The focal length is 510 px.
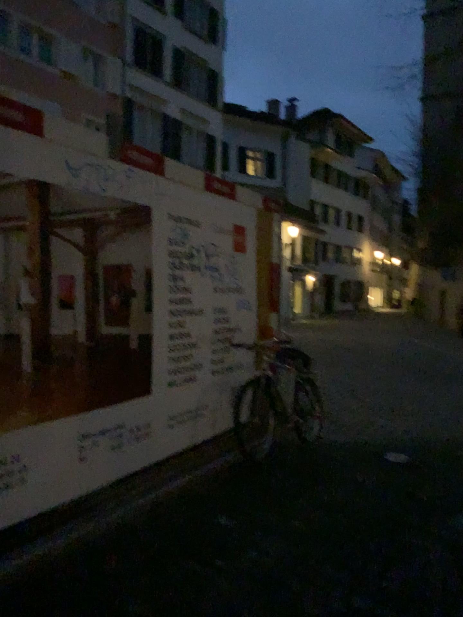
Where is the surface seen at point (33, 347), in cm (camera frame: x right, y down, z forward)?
(-102, 24, 266)

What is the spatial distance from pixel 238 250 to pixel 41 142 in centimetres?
208

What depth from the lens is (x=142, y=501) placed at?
3.17 m

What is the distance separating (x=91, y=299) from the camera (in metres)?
3.01

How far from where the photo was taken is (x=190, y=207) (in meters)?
3.87

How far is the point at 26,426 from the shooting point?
263cm

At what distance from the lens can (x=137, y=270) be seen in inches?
132

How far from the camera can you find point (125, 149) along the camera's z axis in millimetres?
3365

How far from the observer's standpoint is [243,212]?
14.7 feet

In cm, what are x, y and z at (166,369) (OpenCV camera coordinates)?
(-46, 48, 368)

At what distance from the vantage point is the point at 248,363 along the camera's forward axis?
4.63 m

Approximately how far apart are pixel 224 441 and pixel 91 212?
2.31 meters

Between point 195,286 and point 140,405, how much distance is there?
1.05m

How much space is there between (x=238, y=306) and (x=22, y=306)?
2.22m

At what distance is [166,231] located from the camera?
3.66 m

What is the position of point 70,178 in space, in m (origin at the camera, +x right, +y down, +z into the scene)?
(-0.90, -0.69, 2.86)
